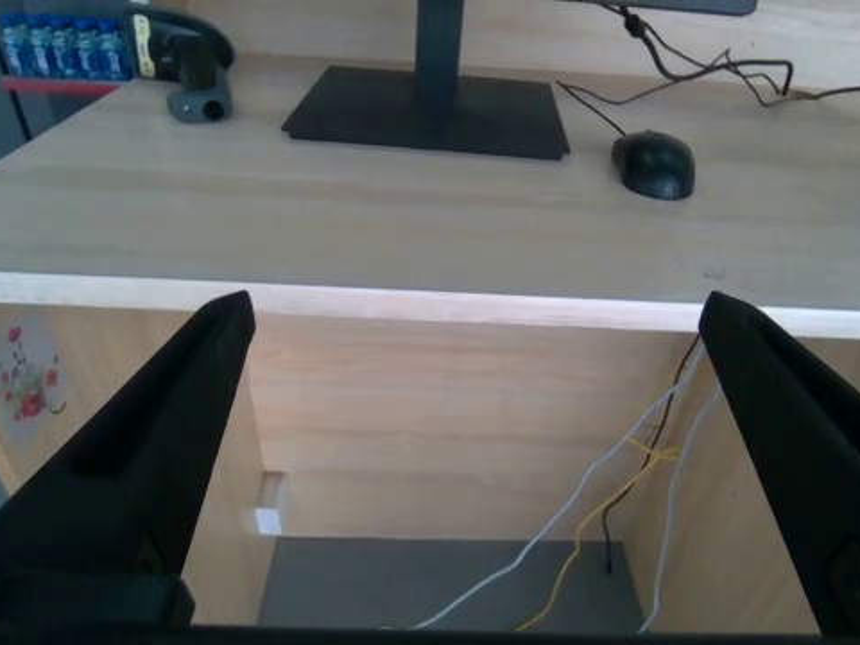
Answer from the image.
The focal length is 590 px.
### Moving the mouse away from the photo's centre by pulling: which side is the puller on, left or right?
Right

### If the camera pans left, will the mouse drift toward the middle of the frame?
No

